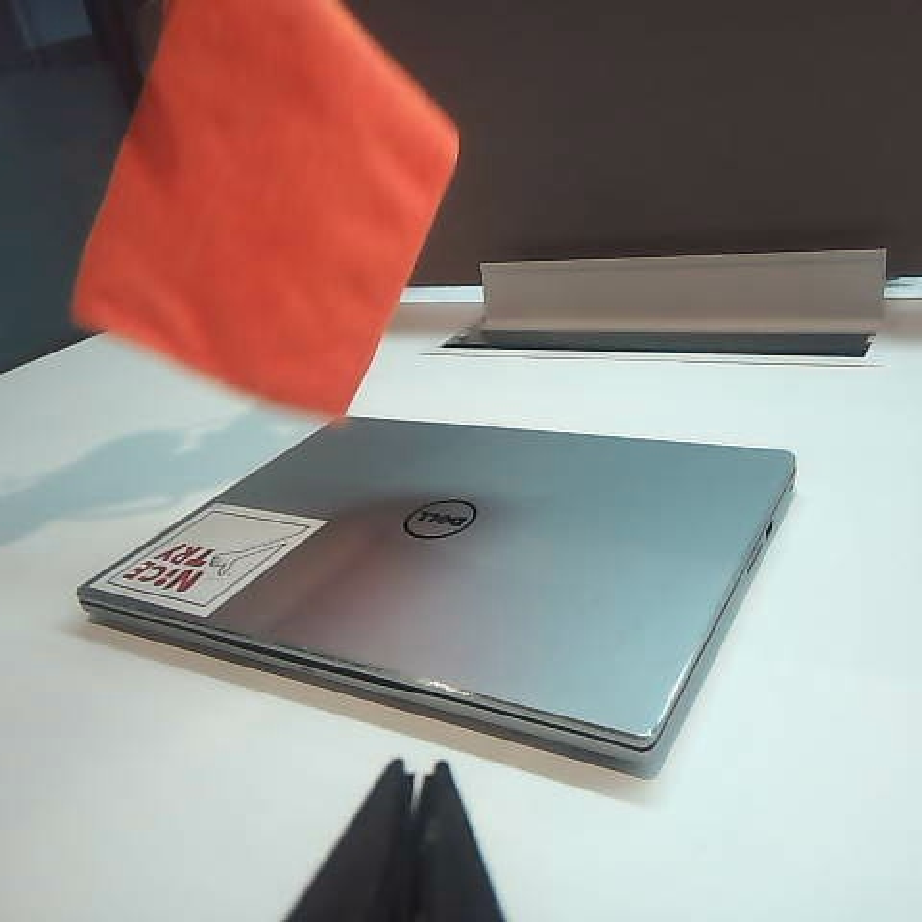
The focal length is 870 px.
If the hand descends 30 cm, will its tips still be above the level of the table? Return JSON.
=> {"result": false}
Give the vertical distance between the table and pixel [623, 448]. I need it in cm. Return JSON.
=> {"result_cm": 2.0}
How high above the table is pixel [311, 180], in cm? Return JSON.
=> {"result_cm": 19.4}
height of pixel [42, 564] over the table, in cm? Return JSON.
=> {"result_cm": 0.0}
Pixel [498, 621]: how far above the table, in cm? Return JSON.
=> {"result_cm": 1.9}
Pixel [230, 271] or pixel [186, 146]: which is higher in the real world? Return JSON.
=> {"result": "pixel [186, 146]"}
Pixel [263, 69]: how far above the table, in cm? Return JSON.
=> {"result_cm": 24.6}
